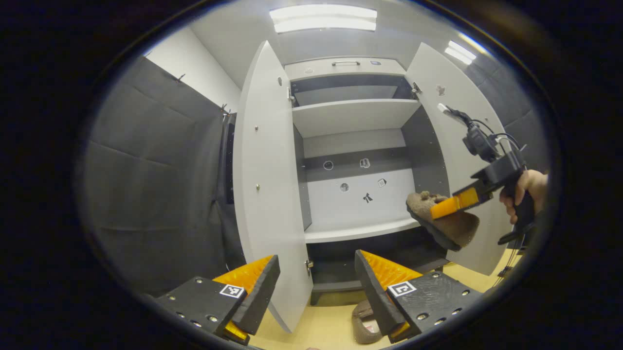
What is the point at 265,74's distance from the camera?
0.288 m

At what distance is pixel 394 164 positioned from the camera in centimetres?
64.0

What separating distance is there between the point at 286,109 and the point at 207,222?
889 mm

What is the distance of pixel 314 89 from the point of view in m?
0.629

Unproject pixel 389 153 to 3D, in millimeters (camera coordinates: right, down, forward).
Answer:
(363, -127, 654)

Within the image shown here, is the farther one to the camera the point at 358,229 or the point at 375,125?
the point at 375,125

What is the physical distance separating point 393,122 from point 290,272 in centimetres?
75.7

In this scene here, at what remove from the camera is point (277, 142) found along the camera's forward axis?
0.333 m

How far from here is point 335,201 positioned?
0.669m

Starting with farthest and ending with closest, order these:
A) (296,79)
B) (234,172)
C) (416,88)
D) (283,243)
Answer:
(296,79)
(416,88)
(283,243)
(234,172)

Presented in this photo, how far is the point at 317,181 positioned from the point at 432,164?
1.632ft

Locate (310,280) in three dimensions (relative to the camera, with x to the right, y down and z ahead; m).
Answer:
(-0.002, 0.377, 0.396)

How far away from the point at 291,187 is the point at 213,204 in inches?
32.61

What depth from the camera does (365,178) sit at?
2.170 feet

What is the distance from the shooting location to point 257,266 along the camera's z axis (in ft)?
0.370

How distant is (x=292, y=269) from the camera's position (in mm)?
282

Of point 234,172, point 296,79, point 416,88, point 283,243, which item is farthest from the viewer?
point 296,79

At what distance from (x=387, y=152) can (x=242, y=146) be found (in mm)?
653

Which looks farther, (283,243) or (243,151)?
(283,243)

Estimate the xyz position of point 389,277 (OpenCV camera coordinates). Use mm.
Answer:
(57, 84, 81)

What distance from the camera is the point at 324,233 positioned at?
1.544 feet

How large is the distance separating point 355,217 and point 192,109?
1550mm
